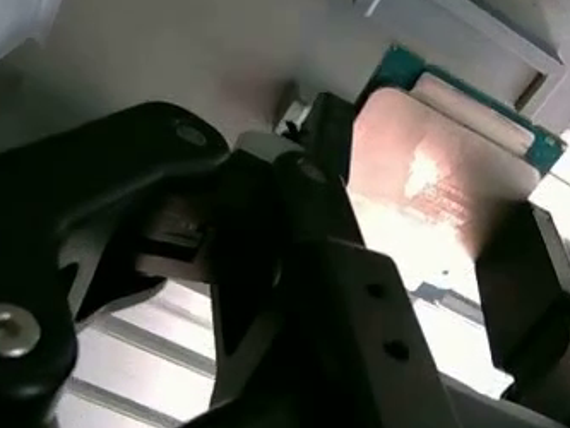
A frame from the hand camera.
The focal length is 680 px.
Operator: Farther one, the point at (430, 17) or the point at (101, 360)?
a: the point at (430, 17)
b: the point at (101, 360)
Robot: b
Operator: Can you tell how much farther the camera is from the point at (517, 389) than from the point at (9, 243)?
a: 3.8 cm
b: 1.9 cm
Robot: a
Operator: i need the depth for the point at (481, 194)
a: 3.7 cm
b: 7.3 cm
c: 14.3 cm
d: 1.9 cm
Robot: c
Operator: Compared with the point at (332, 293), is the point at (415, 154) farther from the camera?
a: No
b: Yes
Robot: b
